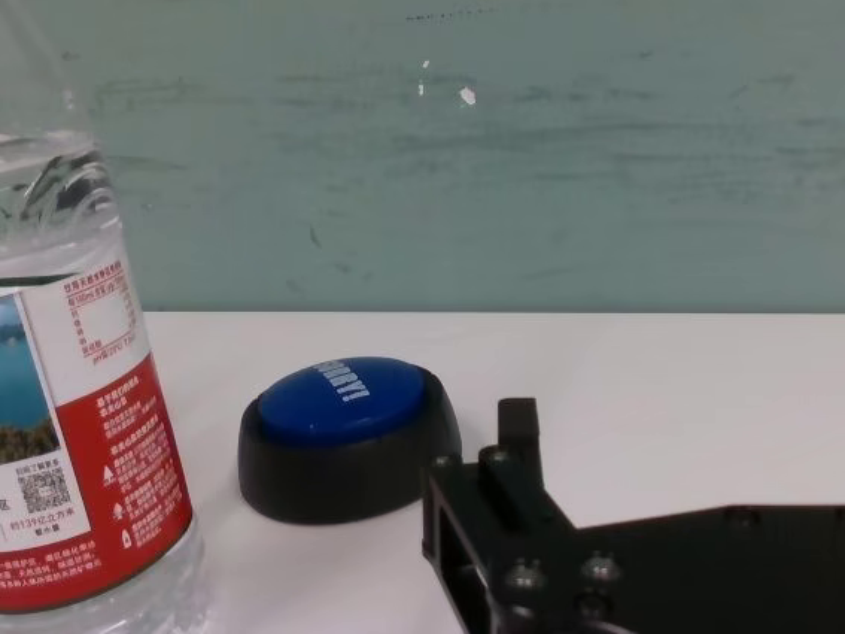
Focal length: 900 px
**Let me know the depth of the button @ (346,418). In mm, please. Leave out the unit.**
325

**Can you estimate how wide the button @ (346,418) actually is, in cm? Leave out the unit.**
8.3

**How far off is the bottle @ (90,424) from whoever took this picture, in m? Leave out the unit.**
0.229

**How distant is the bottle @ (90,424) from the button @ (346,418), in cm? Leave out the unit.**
10.9

